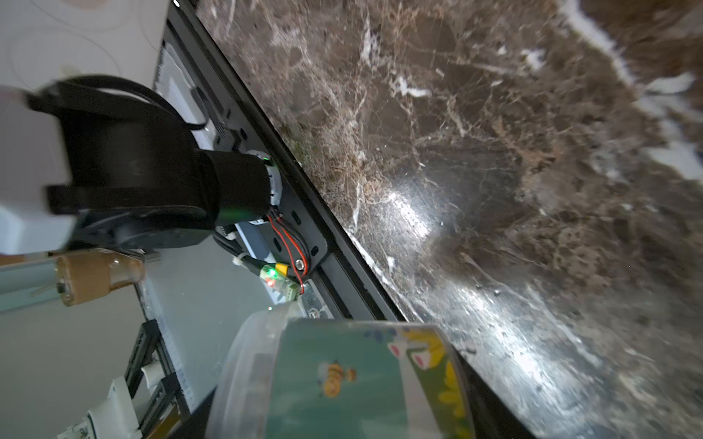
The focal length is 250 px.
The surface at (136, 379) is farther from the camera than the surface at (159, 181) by 44.0 centimeters.
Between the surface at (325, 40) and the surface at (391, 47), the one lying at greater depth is the surface at (325, 40).
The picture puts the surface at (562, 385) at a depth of 13.8 centimeters.
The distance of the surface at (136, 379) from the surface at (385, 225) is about 76.4 centimeters.
